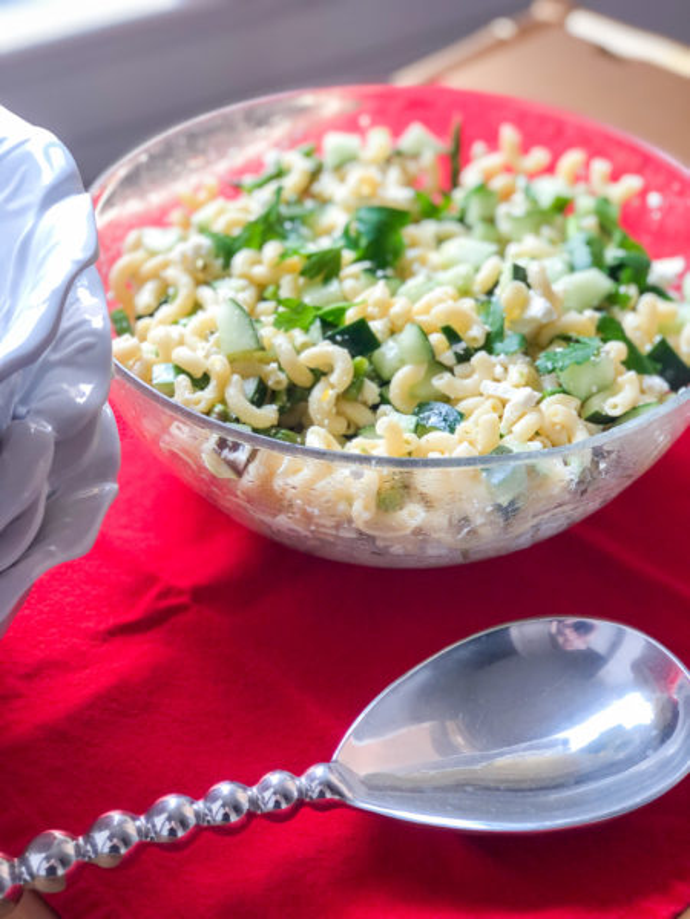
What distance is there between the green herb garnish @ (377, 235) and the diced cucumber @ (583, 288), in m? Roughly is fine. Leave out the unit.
0.08
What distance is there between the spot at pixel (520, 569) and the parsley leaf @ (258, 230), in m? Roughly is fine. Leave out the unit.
0.17
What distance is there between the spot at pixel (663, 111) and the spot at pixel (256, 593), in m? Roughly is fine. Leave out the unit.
0.37
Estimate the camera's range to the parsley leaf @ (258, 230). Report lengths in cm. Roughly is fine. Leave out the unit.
66
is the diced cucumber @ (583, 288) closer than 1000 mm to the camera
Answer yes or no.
yes
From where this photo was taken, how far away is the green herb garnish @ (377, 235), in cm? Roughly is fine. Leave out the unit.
65
